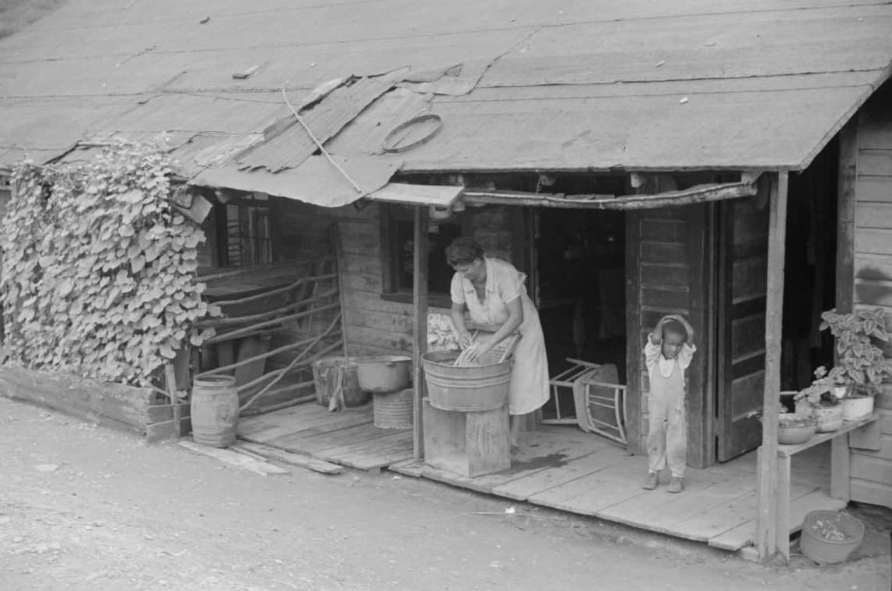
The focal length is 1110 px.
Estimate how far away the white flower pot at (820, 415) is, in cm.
727.3
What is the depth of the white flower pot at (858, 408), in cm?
743.0
